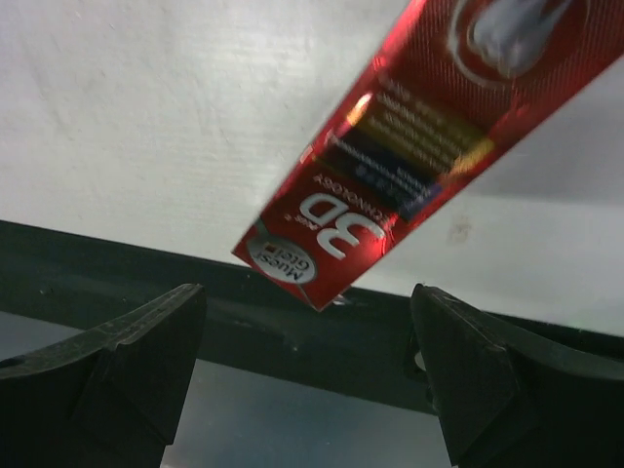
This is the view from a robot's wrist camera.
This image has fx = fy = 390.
Prompt: whats closer to the camera the point at (230,174) or the point at (93,223)
Response: The point at (230,174).

Prompt: How far is it from the point at (185,50) over to the point at (93,223) in cm?
Response: 15.9 cm.

Prompt: The point at (580,313) vs the point at (485,386), which is nearer the lens?
Response: The point at (485,386).

Prompt: Can you estimate how far the point at (230,174) is from the point at (517,302) in cm?
Response: 17.7 cm.

Prompt: How far away does the point at (181,313) sit from the point where this was shot in cm?
Response: 12.2 cm.

